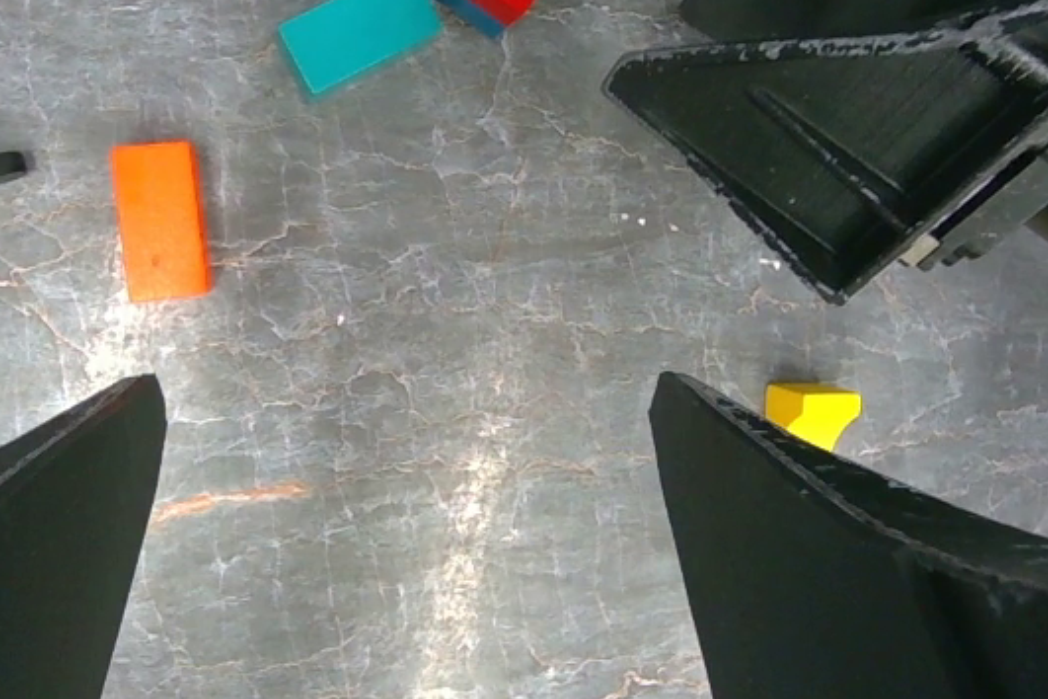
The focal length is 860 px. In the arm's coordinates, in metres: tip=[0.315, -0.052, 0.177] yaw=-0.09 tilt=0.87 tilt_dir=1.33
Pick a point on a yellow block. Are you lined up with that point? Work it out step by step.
Yellow block: at (814, 411)
Spot straight below the gripper: (334, 334)
Error right in the image ≈ 0.182 m
Error up in the image ≈ -0.032 m
Image right, in the arm's axes = (cos(yaw), sin(yaw)) = (cos(-0.09), sin(-0.09)) = (0.996, -0.090)
Image up, in the arm's axes = (-sin(yaw), cos(yaw)) = (0.090, 0.996)
Move = error right × image right + error up × image up = 0.182 × (0.996, -0.090) + (-0.032) × (0.090, 0.996) = (0.178, -0.048) m
Target = tip + move = (0.315, -0.052) + (0.178, -0.048) = (0.493, -0.100) m
Length of the move = √(0.178² + (-0.048)²) = 0.184 m
Lined up (within 0.02 m)? 0.184 ≥ 0.02, so no
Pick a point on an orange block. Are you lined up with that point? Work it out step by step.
Orange block: at (156, 174)
Spot straight below the gripper: (334, 334)
Error right in the image ≈ -0.059 m
Error up in the image ≈ 0.054 m
Image right, in the arm's axes = (cos(yaw), sin(yaw)) = (cos(-0.09), sin(-0.09)) = (0.996, -0.090)
Image up, in the arm's axes = (-sin(yaw), cos(yaw)) = (0.090, 0.996)
Move = error right × image right + error up × image up = -0.059 × (0.996, -0.090) + 0.054 × (0.090, 0.996) = (-0.054, 0.059) m
Target = tip + move = (0.315, -0.052) + (-0.054, 0.059) = (0.261, 0.007) m
Length of the move = √((-0.054)² + 0.059²) = 0.080 m
Lined up (within 0.02 m)? 0.080 ≥ 0.02, so no
